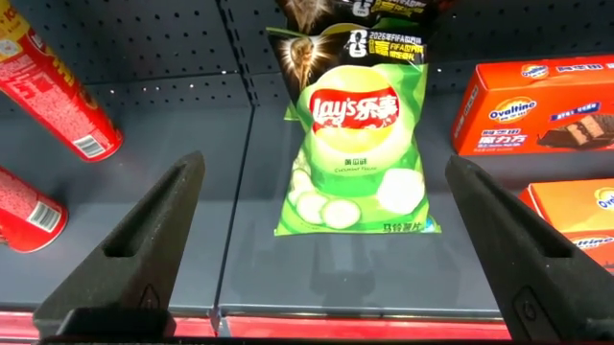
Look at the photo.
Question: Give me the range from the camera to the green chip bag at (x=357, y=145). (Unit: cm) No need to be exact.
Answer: 27 centimeters, roughly.

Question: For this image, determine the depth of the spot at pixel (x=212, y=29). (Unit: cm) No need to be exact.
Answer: 38 centimeters from the camera.

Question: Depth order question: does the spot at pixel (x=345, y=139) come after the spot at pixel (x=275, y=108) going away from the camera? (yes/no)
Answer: no

